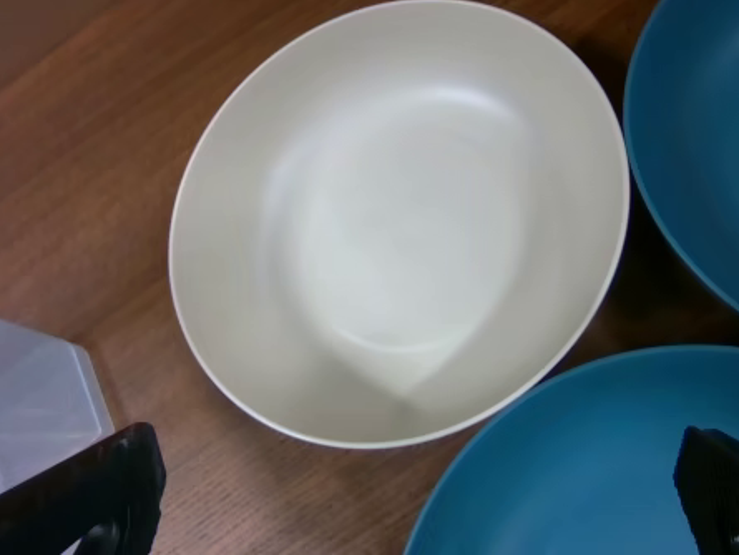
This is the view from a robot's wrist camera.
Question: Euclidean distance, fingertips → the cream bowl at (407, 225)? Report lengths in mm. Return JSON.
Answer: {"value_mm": 185}

